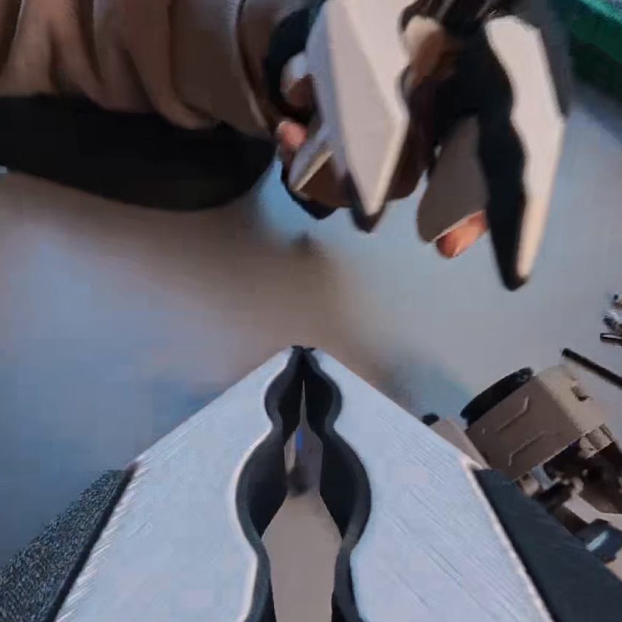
**I want to know how far the spot at pixel (516, 440) is from the camera. No need to be exact. Answer in a sentence.**
The spot at pixel (516, 440) appears at a camera distance of 0.19 meters.

**Would the spot at pixel (240, 93) be more than 0.56 meters from the camera in this shot? Answer yes or no.**
no

**Depth of the spot at pixel (153, 280) from the viewer? No need to be exact. Answer in a sentence.**
In this image, the depth of the spot at pixel (153, 280) is roughly 0.28 meters.

**How far away does the spot at pixel (177, 237) sit from the point where this was shot? No need to be exact. Answer in a sentence.**
The spot at pixel (177, 237) sits 0.31 meters from the camera.

**Less than 0.1 meters between the lens and the spot at pixel (225, 299)? Answer yes or no.**
no

**How far is the spot at pixel (63, 7) from where the picture was taken? No need to be exact. Answer in a sentence.**
Measured from the camera, the spot at pixel (63, 7) is 0.31 meters away.

